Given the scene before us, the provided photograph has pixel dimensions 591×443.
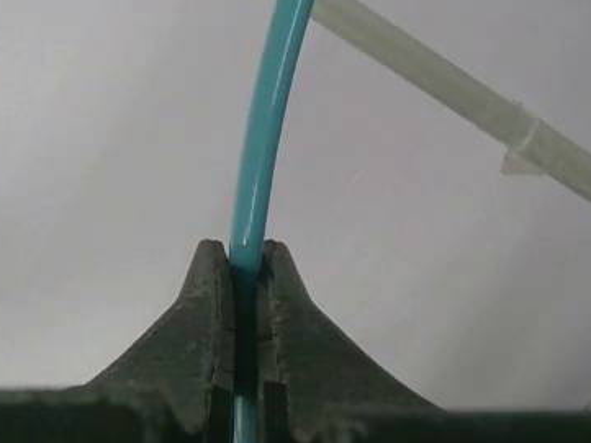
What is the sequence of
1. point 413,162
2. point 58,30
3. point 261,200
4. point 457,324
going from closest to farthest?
point 261,200 → point 58,30 → point 413,162 → point 457,324

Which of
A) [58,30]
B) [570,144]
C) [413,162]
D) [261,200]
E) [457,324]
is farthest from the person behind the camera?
[457,324]

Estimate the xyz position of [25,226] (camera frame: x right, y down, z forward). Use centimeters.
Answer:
(-28.7, 0.5, 73.5)

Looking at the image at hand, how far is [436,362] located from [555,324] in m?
0.141

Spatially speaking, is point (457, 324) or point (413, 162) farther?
point (457, 324)

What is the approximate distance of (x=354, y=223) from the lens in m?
0.772

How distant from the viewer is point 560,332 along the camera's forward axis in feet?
2.704

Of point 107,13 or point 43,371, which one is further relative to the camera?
point 43,371

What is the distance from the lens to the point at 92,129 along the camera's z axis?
28.19 inches

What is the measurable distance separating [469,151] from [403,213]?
0.315ft

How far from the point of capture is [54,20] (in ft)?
2.248

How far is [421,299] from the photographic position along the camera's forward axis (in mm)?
801

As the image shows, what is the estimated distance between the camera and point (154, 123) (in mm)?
721

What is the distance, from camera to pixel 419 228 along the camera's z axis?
0.780 meters

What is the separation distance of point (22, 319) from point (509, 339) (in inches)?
21.37

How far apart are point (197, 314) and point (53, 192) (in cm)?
67.4

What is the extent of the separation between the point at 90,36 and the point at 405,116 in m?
0.335

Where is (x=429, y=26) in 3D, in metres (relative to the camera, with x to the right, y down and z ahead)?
(0.138, -0.202, 0.725)

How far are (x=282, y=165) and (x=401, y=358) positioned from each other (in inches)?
10.26

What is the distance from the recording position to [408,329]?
80.9 cm

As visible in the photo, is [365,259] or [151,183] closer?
[151,183]

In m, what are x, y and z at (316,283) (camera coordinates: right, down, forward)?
(0.022, 0.067, 0.786)

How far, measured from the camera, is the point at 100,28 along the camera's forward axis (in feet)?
2.267
